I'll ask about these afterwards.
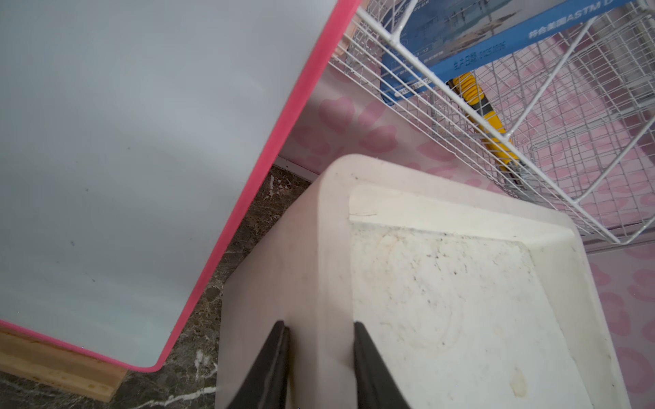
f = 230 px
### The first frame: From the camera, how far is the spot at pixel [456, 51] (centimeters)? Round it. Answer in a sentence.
The picture puts the spot at pixel [456, 51] at a depth of 15 centimetres.

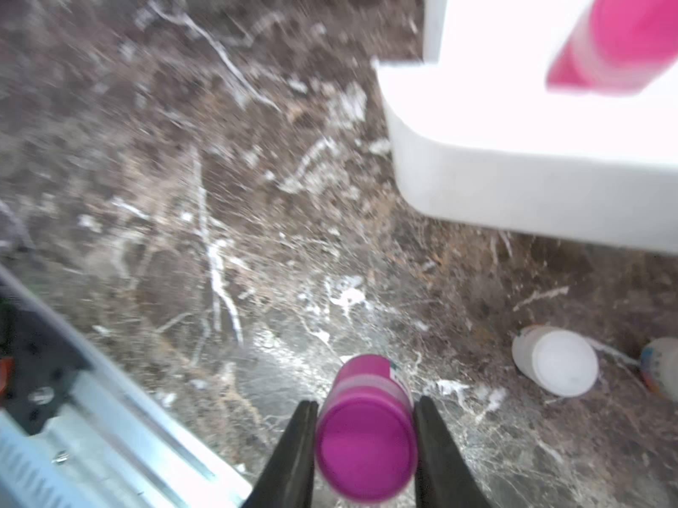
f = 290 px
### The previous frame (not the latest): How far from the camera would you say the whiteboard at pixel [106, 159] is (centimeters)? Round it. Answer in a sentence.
The camera sees the whiteboard at pixel [106, 159] at a depth of 10 centimetres.

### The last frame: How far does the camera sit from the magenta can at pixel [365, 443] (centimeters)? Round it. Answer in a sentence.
The distance from the camera to the magenta can at pixel [365, 443] is 9 centimetres.

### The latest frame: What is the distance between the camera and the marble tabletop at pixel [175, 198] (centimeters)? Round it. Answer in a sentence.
Seen from the camera, the marble tabletop at pixel [175, 198] lies at a depth of 27 centimetres.

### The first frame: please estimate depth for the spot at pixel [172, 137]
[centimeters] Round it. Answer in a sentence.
Looking through the camera, the spot at pixel [172, 137] is about 9 centimetres away.

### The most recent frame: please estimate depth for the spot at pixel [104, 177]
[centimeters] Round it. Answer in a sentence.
The distance between the lens and the spot at pixel [104, 177] is 29 centimetres.

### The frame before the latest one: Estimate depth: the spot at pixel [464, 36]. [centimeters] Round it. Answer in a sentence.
Relative to the camera, the spot at pixel [464, 36] sits at a depth of 15 centimetres.

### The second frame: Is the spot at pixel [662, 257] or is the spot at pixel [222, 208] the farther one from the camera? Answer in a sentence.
Of the spot at pixel [662, 257] and the spot at pixel [222, 208], the more distant from the viewpoint is the spot at pixel [222, 208].

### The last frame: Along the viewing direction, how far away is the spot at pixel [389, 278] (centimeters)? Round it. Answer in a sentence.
The spot at pixel [389, 278] appears at a camera distance of 21 centimetres.

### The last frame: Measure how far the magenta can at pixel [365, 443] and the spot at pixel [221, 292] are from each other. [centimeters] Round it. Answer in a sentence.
The straight-line distance between the magenta can at pixel [365, 443] and the spot at pixel [221, 292] is 19 centimetres.

